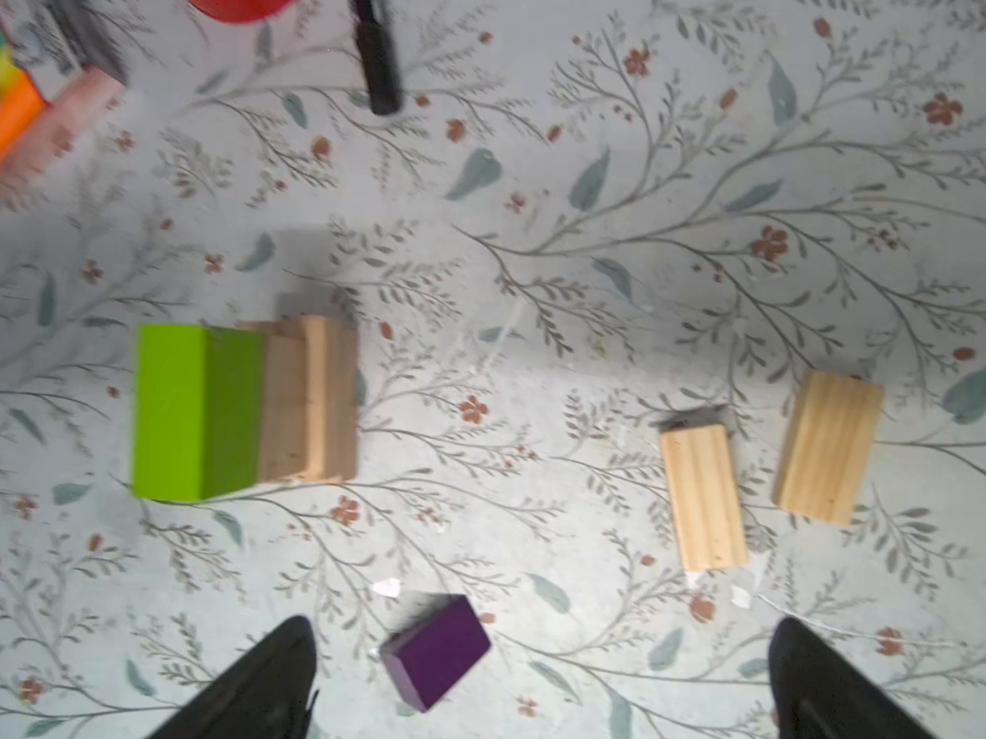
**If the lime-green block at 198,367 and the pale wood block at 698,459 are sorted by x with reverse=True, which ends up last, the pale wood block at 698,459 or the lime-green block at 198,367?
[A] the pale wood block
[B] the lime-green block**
B

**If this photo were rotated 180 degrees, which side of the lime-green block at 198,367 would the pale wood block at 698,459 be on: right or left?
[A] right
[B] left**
B

